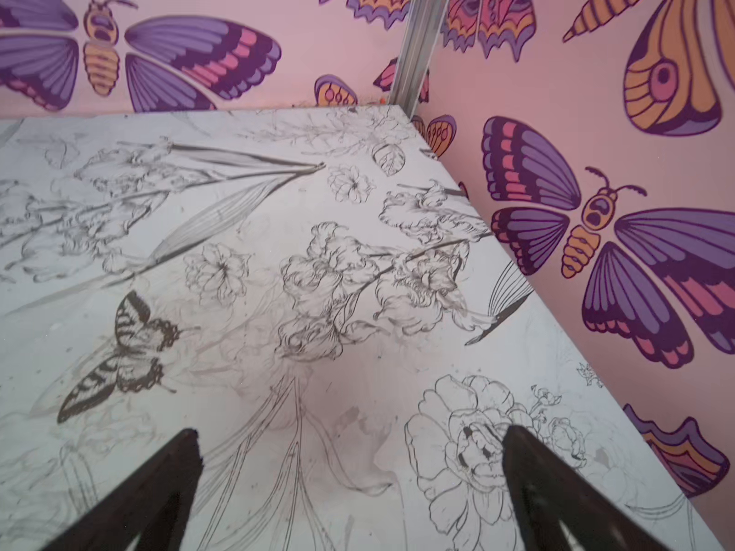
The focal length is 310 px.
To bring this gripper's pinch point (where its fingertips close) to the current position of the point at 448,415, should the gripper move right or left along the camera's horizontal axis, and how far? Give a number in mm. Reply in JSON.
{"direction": "right", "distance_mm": 65}

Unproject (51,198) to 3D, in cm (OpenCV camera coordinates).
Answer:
(-29.6, -6.7, 27.0)

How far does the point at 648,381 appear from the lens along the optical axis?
0.28 m

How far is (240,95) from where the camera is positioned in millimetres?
425

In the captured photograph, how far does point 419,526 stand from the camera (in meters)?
0.20

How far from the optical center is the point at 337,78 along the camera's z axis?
0.47 m

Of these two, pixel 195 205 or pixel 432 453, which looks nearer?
pixel 432 453

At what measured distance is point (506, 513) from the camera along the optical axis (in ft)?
0.70

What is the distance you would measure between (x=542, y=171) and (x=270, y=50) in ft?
1.21

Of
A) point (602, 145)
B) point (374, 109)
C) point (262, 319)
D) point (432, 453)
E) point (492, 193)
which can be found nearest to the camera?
point (432, 453)

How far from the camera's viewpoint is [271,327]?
24.8 centimetres

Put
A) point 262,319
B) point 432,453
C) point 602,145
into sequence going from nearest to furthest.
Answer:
point 432,453, point 262,319, point 602,145

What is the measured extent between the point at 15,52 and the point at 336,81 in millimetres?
369

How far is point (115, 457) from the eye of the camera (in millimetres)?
182

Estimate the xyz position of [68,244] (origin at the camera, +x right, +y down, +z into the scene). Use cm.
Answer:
(-25.6, -2.5, 25.0)

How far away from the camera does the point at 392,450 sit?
0.718 feet

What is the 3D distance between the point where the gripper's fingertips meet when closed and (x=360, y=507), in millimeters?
133

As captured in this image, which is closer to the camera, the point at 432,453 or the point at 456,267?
the point at 432,453

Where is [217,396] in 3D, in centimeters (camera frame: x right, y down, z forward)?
(-10.6, 7.9, 21.3)

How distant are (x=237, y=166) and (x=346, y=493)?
0.32 metres

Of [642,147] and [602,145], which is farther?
[602,145]

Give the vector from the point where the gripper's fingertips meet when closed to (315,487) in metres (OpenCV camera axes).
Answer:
(-0.029, 0.076, 0.101)

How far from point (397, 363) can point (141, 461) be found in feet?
0.59

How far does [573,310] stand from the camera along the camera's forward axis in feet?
1.11

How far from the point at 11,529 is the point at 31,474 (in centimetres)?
2.4

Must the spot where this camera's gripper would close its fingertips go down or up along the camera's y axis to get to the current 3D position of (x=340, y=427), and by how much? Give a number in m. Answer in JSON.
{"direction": "down", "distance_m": 0.051}

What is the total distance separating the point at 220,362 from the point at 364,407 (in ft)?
0.37
